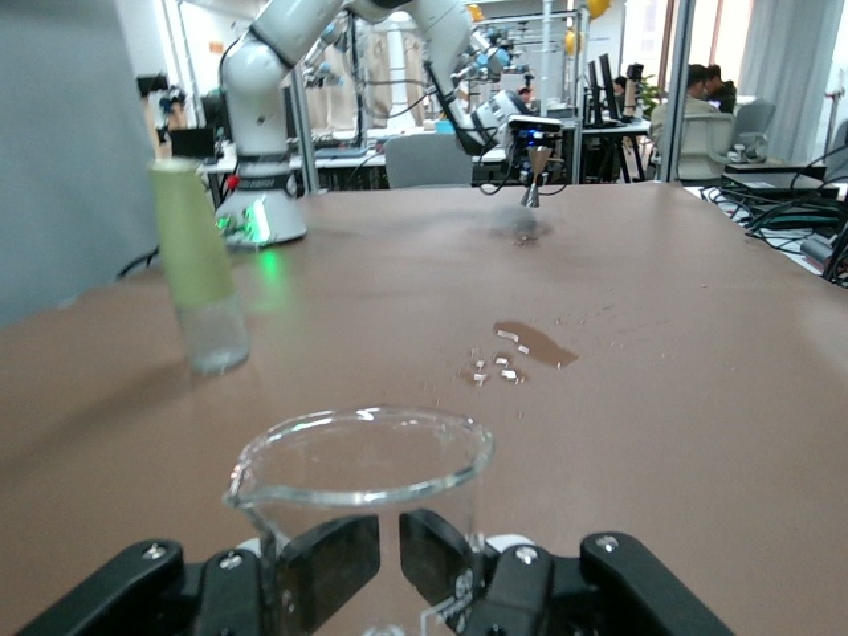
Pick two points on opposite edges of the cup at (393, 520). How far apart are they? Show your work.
Real span ~ 4.6 cm
Endpoints: (249, 519), (474, 522)
Span in the image = sqrt((474 - 249)**2 + (522 - 519)**2) = 225 px
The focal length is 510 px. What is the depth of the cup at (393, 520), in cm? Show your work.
Distance from the camera = focal length * real span / span in the image = 510 * 4.6 / 225 = 10.4 cm
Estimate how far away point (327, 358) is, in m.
0.621
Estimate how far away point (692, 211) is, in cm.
122.7
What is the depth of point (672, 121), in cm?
149.7
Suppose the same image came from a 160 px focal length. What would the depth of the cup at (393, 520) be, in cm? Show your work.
Distance from the camera = focal length * real span / span in the image = 160 * 4.6 / 225 = 3.3 cm
